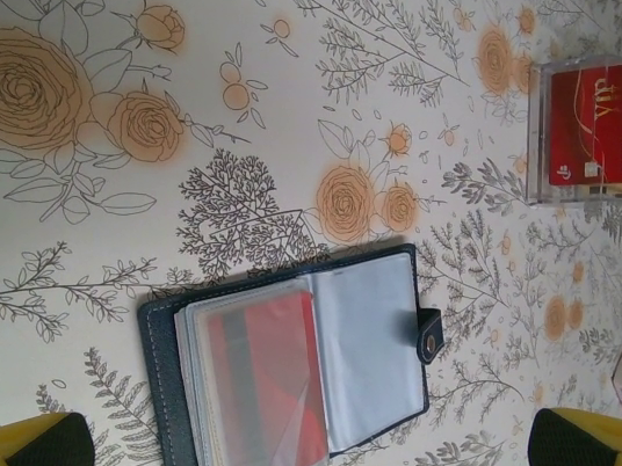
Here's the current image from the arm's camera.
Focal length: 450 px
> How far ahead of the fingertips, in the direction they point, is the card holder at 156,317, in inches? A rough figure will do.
Approx. 3 inches.
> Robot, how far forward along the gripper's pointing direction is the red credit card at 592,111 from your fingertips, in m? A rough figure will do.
Approx. 0.28 meters.
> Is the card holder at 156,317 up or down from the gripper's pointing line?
Down.
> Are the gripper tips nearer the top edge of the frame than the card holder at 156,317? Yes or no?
No.
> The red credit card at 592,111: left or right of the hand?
Right.
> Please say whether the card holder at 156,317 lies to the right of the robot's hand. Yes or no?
No.
